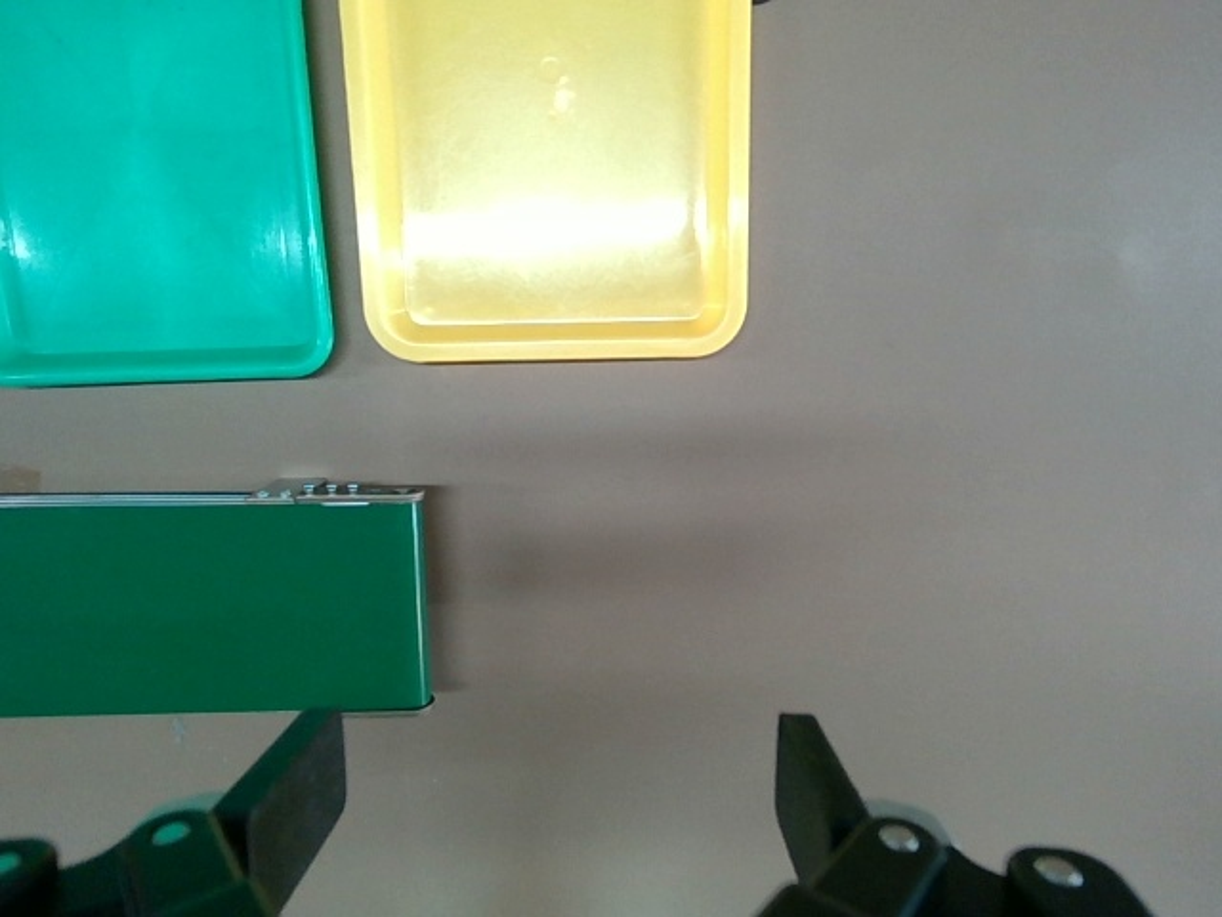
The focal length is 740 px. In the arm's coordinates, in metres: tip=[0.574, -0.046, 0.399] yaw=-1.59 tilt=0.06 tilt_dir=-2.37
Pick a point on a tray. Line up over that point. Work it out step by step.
Tray: pixel (548, 148)
Where the gripper would land: (574, 458)
Error right in the picture ≈ -0.014 m
Error up in the picture ≈ 0.221 m
Picture right, in the arm's axes = (cos(yaw), sin(yaw)) = (cos(-1.59), sin(-1.59)) = (-0.019, -1.000)
Picture up, in the arm's axes = (-sin(yaw), cos(yaw)) = (1.000, -0.019)
Move = error right × picture right + error up × picture up = -0.014 × (-0.019, -1.000) + 0.221 × (1.000, -0.019) = (0.221, 0.010) m
Target = tip + move = (0.574, -0.046) + (0.221, 0.010) = (0.795, -0.036) m
Length of the move = √(0.221² + 0.010²) = 0.221 m
Lined up before moving (within 0.02 m)? 0.221 ≥ 0.02, so no
